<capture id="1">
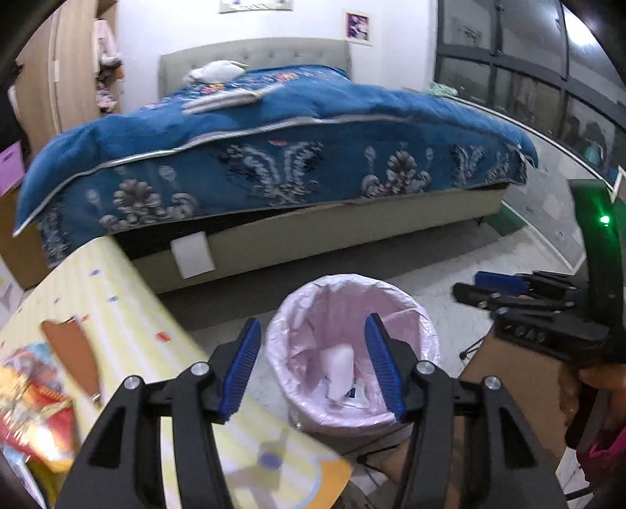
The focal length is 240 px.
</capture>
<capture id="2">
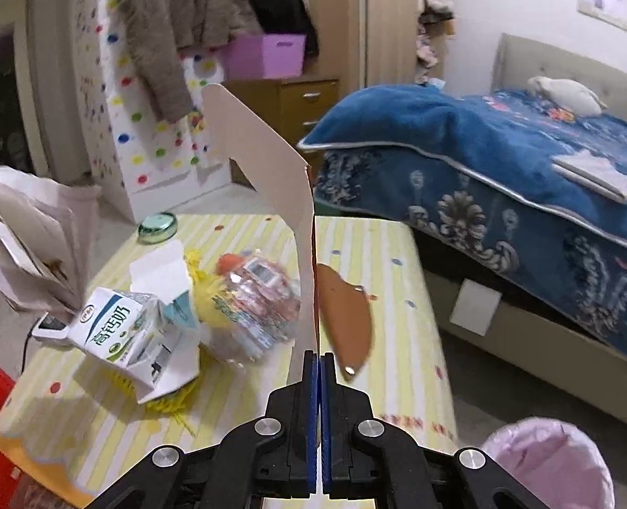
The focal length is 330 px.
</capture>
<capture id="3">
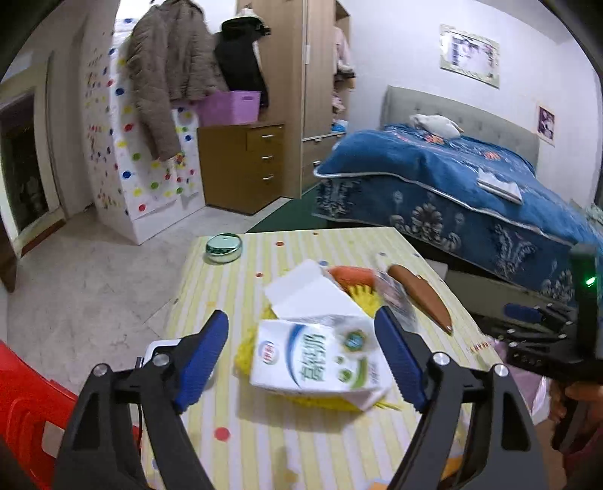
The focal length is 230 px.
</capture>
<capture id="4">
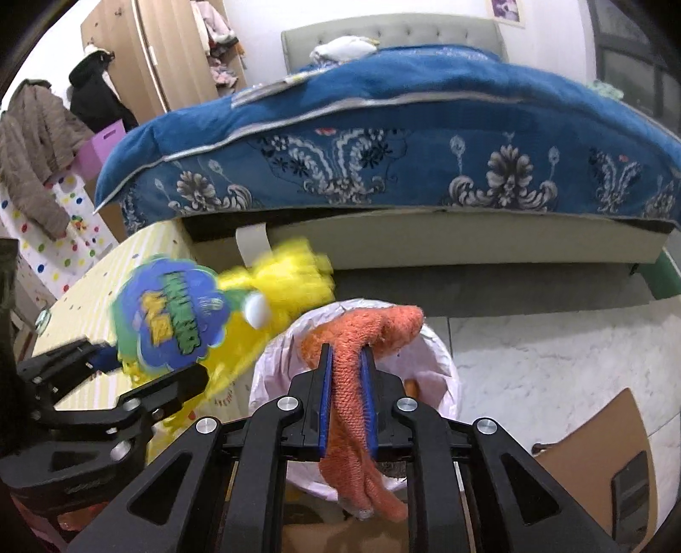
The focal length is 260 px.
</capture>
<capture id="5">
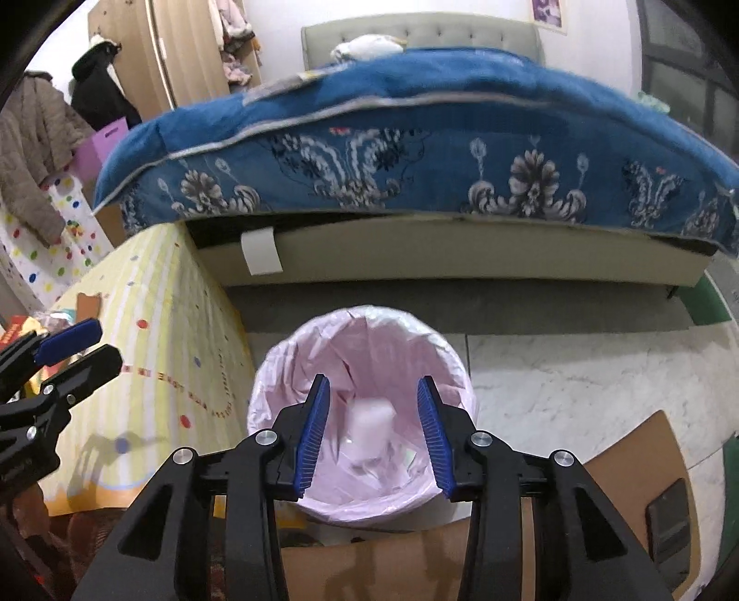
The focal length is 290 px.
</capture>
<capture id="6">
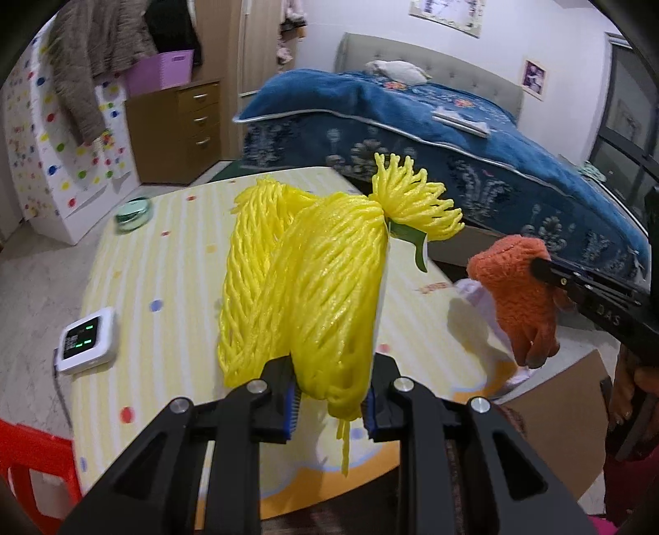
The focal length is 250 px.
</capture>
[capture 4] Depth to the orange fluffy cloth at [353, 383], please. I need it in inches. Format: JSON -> {"result_in": 4.1}
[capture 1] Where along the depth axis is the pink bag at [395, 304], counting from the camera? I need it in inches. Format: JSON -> {"result_in": 16.5}
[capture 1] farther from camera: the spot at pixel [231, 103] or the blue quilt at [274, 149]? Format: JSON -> {"result": "blue quilt at [274, 149]"}
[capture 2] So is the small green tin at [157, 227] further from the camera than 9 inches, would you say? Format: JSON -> {"result": true}
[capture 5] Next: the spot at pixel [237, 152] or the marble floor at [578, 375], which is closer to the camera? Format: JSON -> {"result": "spot at pixel [237, 152]"}
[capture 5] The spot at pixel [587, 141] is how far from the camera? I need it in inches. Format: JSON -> {"result_in": 11.4}
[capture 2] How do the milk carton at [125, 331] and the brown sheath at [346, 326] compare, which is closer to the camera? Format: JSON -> {"result": "milk carton"}
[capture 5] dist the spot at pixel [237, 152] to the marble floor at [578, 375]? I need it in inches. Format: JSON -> {"result_in": 33.2}
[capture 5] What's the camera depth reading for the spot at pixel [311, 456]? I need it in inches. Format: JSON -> {"result_in": 3.2}
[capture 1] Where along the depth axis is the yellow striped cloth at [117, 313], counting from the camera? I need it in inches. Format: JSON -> {"result_in": 7.7}
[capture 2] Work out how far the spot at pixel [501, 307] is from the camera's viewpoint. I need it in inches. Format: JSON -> {"result_in": 21.8}
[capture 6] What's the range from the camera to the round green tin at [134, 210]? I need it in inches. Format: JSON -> {"result_in": 11.6}
